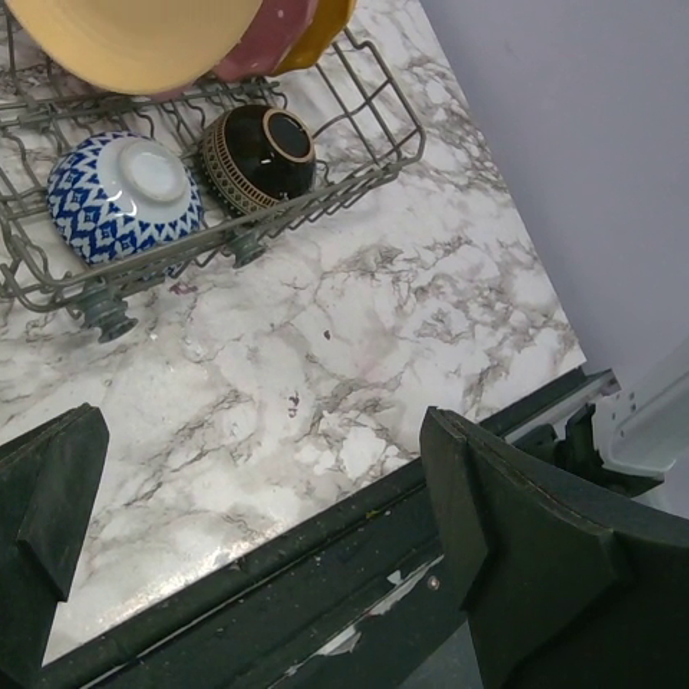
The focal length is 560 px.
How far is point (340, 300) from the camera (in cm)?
55.5
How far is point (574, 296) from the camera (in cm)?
82.3
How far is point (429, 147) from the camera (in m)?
0.74
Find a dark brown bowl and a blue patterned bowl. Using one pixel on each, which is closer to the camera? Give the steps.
Dark brown bowl: at (259, 164), depth ≈ 46.7 cm
Blue patterned bowl: at (121, 194), depth ≈ 37.9 cm
Depths: 37.9 < 46.7
Answer: blue patterned bowl
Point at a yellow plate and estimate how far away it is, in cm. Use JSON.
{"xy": [329, 29], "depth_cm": 49.0}
